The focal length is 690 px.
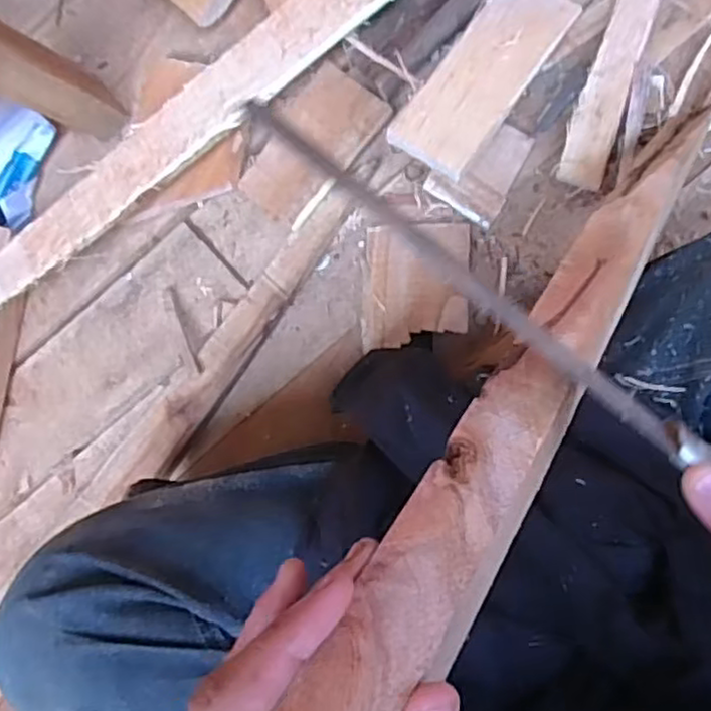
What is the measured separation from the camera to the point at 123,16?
2.108 feet

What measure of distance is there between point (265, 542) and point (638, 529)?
0.642 ft

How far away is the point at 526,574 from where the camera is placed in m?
0.352

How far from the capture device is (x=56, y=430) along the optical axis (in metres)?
0.641

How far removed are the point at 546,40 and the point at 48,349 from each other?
1.594 ft

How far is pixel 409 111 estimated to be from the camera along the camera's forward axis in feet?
1.614

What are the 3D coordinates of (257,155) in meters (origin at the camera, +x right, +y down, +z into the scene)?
(-0.073, -0.161, 0.595)

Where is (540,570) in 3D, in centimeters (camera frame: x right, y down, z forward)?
(9.9, 11.5, 35.0)

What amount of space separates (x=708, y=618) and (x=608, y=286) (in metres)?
0.170

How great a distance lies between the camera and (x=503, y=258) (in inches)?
21.29

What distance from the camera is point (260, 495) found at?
1.330 ft

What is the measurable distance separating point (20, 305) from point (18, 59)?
8.22 inches

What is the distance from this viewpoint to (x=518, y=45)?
50.2cm

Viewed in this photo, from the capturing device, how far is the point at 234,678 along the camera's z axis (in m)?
0.171

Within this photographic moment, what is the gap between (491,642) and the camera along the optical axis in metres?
0.352

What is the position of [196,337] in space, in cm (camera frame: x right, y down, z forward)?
(-12.5, -1.2, 60.0)
